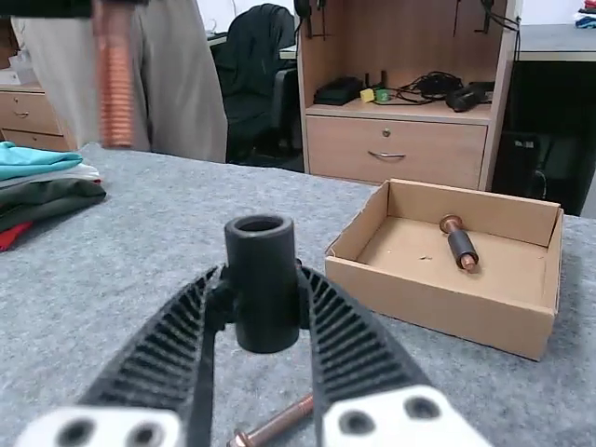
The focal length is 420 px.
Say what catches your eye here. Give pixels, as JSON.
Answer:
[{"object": "table", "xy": [222, 221]}, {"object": "held bolt", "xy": [114, 84]}]

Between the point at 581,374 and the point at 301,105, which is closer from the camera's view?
the point at 581,374

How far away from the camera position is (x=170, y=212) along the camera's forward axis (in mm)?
471

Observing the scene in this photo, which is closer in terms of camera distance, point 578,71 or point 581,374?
point 581,374

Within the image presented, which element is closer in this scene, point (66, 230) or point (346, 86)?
point (66, 230)

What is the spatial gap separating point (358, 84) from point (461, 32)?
306 millimetres

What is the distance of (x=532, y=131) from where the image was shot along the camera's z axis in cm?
131.2

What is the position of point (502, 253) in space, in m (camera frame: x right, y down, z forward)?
(0.176, 0.031, 0.358)

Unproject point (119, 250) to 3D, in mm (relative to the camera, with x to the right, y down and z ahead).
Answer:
(-169, 32, 412)

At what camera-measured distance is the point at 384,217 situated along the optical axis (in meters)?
0.42

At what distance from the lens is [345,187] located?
1.618ft

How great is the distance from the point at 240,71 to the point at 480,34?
1.10 meters

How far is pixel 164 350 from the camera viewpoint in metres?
0.09

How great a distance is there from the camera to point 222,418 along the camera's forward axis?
0.25m

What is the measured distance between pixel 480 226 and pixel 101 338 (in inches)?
12.97

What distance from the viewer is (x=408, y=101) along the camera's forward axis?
1.19 m

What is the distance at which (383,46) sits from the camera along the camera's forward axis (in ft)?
4.10

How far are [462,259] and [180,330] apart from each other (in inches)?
11.55
